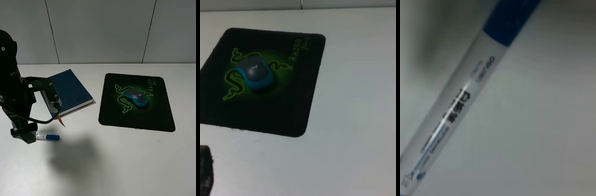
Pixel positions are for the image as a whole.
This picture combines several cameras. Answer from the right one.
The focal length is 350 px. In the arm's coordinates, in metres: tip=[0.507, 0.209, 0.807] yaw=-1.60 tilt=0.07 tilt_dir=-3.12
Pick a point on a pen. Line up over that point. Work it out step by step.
Pen: at (459, 94)
Spot straight below the gripper: (473, 109)
Error right in the image: about -0.006 m
Error up in the image: about 0.010 m
Image right, in the arm's axes = (cos(yaw), sin(yaw)) = (cos(-1.60), sin(-1.60)) = (-0.029, -1.000)
Image up, in the arm's axes = (-sin(yaw), cos(yaw)) = (1.000, -0.029)
Move = error right * image right + error up * image up = -0.006 * (-0.029, -1.000) + 0.010 * (1.000, -0.029) = (0.010, 0.006) m
Goal = tip + move = (0.507, 0.209) + (0.010, 0.006) = (0.517, 0.215) m
Distance to move = sqrt(0.010^2 + 0.006^2) = 0.012 m
Lined up before moving (within 0.02 m)? 0.012 < 0.02, so yes
